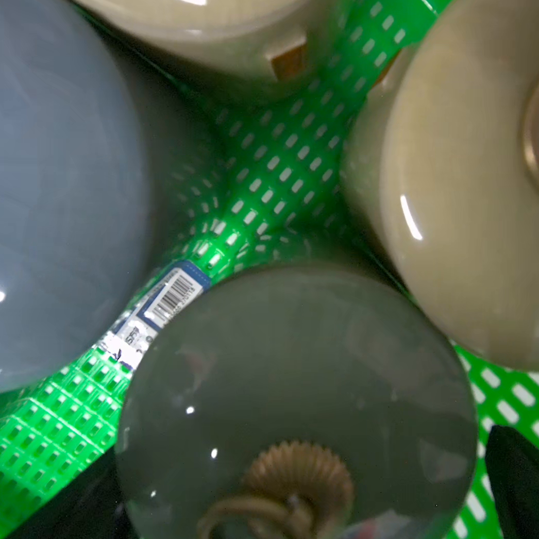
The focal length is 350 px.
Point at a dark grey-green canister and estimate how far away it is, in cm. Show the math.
Location: (295, 370)
Endpoints: (122, 410), (475, 410)
Span in pixels = 475 − 122 = 353 px
Actual span ≈ 6.6 cm
Distance from the camera = focal length × actual span ÷ span in pixels = 350 × 6.6 ÷ 353 = 6.5 cm
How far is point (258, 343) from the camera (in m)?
0.061
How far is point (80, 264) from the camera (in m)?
0.054
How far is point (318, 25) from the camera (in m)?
0.072
